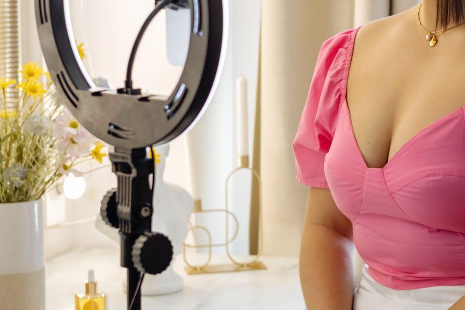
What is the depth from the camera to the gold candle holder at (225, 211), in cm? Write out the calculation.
Edge pixels: (236, 166), (236, 272)
Actual size across the line of sight ≈ 22.7 cm
Apparent size = 272 − 166 = 106 px
Focal length ≈ 860 px
Distance from the camera = focal length × actual size ÷ apparent size = 860 × 22.7 ÷ 106 = 184.2 cm
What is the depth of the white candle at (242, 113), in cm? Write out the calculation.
Edge pixels: (242, 76), (243, 157)
Actual size across the line of sight ≈ 17.4 cm
Apparent size = √((243 − 242)² + (157 − 76)²) = 81 px
Distance from the camera = focal length × actual size ÷ apparent size = 860 × 17.4 ÷ 81 = 184.7 cm
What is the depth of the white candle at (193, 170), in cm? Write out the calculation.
Edge pixels: (191, 133), (198, 200)
Actual size across the line of sight ≈ 15.9 cm
Apparent size = √((198 − 191)² + (200 − 133)²) = 67 px
Distance from the camera = focal length × actual size ÷ apparent size = 860 × 15.9 ÷ 67 = 204.1 cm
